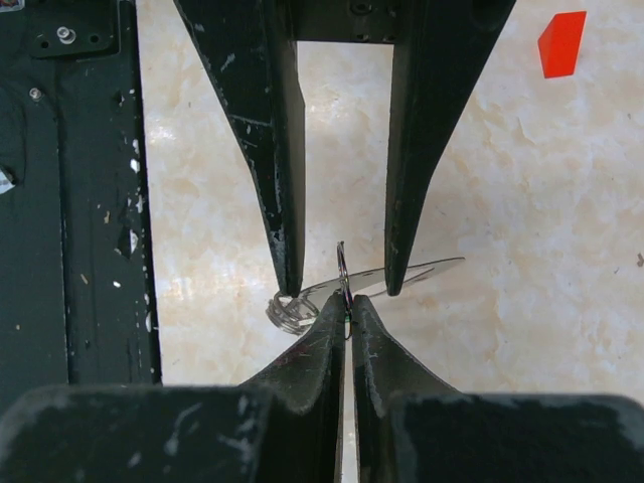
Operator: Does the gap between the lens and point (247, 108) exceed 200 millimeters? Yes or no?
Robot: no
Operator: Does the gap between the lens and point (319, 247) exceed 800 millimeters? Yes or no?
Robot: no
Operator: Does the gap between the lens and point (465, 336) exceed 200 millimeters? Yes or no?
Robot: yes
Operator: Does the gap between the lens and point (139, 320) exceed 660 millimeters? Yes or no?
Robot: no
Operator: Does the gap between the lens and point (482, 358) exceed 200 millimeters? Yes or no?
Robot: yes
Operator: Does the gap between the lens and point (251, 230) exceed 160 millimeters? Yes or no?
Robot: yes
